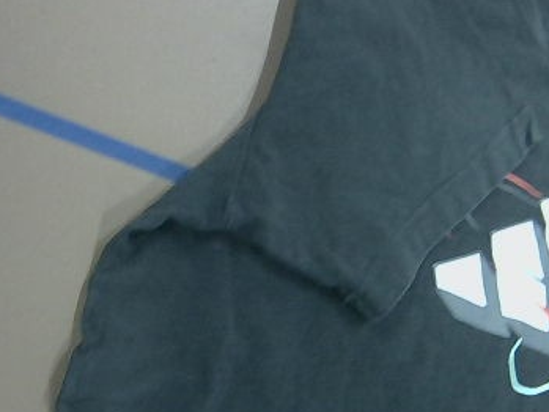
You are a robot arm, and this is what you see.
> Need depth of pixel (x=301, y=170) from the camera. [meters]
~0.389 meters.
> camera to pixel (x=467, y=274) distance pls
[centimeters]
~43.7 centimeters.
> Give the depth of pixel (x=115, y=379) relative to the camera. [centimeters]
~32.2 centimeters.
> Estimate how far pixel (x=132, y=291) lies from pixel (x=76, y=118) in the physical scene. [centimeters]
~8.5 centimeters.
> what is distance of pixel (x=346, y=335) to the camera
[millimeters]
~386 millimeters.
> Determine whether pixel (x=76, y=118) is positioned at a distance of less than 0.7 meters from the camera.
Yes.
